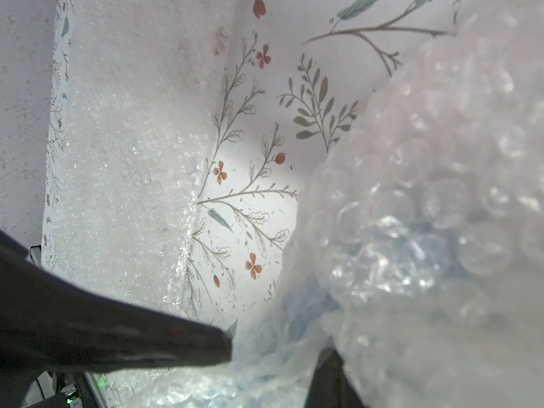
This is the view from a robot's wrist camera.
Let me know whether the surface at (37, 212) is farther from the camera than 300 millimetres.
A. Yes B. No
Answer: A
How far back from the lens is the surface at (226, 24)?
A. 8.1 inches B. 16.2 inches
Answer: A
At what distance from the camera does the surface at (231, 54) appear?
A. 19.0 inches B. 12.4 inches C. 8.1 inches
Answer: C
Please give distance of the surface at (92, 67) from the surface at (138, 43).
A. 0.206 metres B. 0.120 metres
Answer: B
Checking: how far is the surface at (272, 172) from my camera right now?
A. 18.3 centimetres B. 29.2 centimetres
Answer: A
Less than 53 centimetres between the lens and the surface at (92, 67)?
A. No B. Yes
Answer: B
